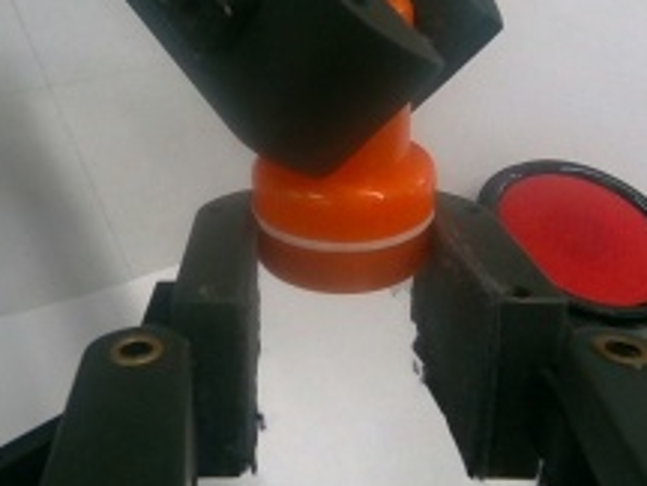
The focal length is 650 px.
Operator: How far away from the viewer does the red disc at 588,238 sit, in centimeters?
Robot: 21.4 cm
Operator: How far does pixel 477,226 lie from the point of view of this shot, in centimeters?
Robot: 9.4 cm
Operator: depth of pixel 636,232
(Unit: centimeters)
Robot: 21.9 cm
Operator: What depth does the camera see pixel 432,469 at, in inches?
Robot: 6.6 in
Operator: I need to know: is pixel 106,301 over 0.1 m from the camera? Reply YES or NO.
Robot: YES
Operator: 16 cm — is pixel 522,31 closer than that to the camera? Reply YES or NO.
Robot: NO
